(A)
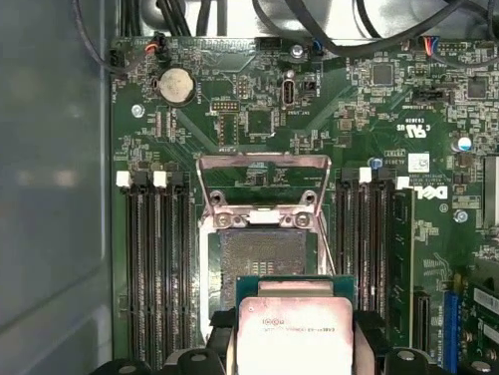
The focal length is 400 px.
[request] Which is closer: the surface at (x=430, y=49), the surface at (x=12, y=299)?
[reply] the surface at (x=12, y=299)
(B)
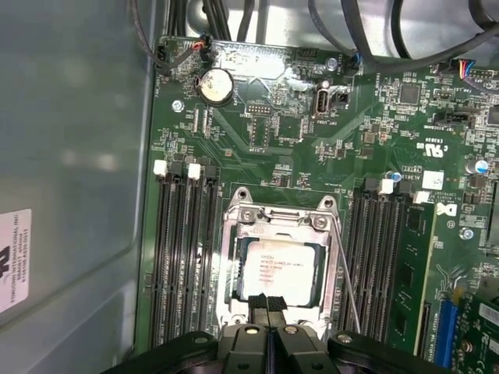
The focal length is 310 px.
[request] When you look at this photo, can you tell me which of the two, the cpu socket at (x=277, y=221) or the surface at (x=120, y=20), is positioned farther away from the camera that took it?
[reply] the cpu socket at (x=277, y=221)
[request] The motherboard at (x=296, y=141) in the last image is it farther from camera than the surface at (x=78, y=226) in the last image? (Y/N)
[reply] Y
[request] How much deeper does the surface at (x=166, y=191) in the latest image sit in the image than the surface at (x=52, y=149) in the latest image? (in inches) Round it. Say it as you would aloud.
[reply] four inches
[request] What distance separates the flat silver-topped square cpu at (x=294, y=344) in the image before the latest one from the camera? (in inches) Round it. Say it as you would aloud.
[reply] six inches
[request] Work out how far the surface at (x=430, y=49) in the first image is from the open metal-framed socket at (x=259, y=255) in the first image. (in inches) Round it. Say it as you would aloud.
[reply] six inches
